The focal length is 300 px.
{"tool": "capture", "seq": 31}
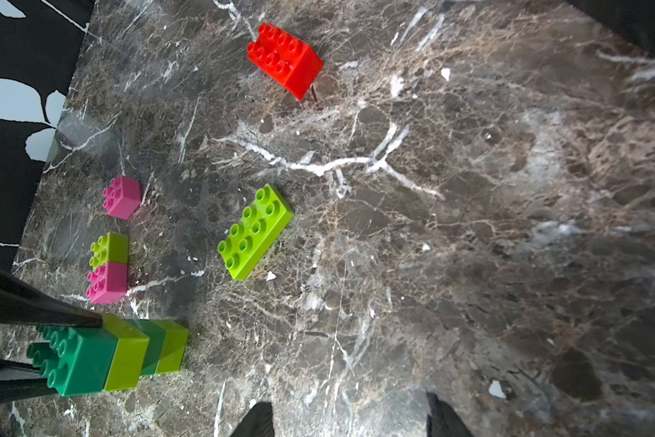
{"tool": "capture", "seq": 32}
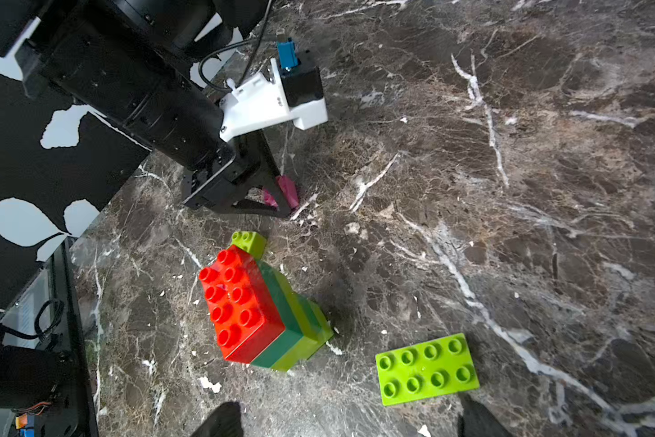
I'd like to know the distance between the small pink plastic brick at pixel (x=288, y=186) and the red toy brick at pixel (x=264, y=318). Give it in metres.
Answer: 0.190 meters
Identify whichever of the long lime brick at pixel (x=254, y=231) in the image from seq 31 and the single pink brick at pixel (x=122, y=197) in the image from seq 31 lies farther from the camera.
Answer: the single pink brick
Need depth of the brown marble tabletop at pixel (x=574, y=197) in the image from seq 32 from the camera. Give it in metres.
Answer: 0.213 meters
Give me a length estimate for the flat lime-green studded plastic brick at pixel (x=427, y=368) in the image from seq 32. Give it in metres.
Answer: 0.063 meters
